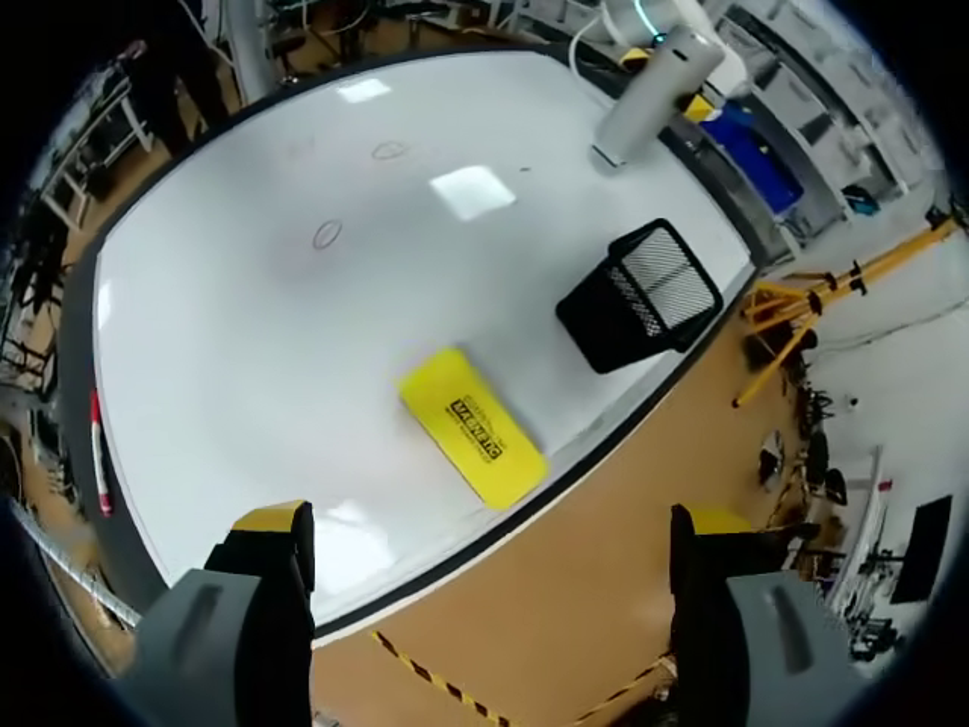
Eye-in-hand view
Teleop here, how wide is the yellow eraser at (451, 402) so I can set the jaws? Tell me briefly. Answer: It's about 47 mm across.
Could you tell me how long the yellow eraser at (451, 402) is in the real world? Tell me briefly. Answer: Probably 107 mm.
